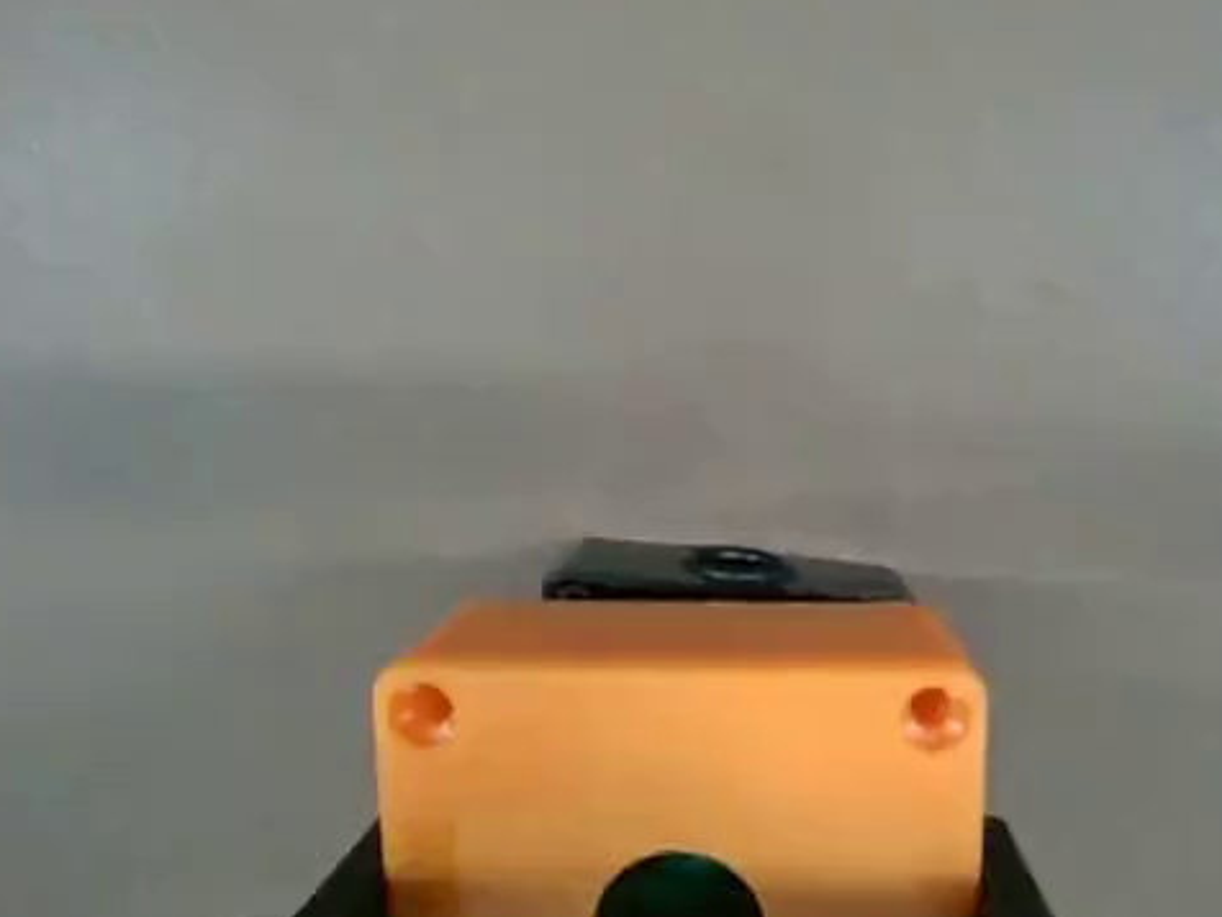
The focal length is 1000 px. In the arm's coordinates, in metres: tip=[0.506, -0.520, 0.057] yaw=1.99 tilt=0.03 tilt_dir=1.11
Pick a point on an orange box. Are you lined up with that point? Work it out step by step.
Orange box: at (679, 861)
Spot straight below the gripper: (698, 840)
Error right in the picture ≈ -0.001 m
Error up in the picture ≈ 0.012 m, after correcting for the viewing angle (in raw pixels, the point is below the landing spot)
Picture right, in the arm's axes = (cos(yaw), sin(yaw)) = (cos(1.99), sin(1.99)) = (-0.407, 0.913)
Picture up, in the arm's axes = (-sin(yaw), cos(yaw)) = (-0.913, -0.407)
Move = error right * picture right + error up * picture up = -0.001 * (-0.407, 0.913) + 0.012 * (-0.913, -0.407) = (-0.011, -0.006) m
Target = tip + move = (0.506, -0.520) + (-0.011, -0.006) = (0.495, -0.526) m
Length of the move = sqrt((-0.011)^2 + (-0.006)^2) = 0.013 m
Lined up (within 0.02 m)? 0.013 < 0.02, so yes
